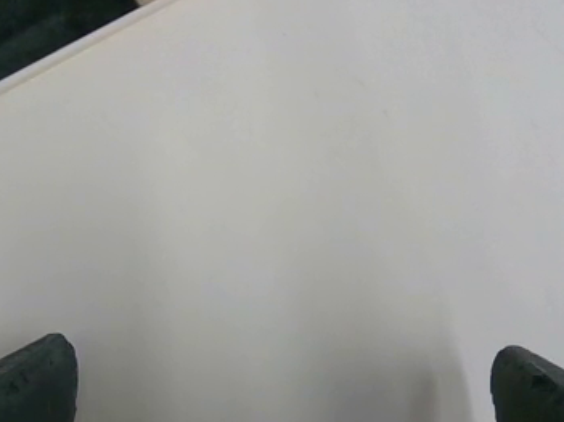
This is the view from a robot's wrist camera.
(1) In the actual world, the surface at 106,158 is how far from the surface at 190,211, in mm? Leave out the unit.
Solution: 26
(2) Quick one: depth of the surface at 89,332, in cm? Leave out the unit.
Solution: 15.9
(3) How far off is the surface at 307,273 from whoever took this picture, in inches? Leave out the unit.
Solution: 6.8
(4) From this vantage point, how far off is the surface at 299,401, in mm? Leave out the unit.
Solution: 158
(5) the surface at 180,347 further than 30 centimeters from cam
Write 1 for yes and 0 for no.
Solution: 0
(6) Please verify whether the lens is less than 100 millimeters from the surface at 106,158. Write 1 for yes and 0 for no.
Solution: 0
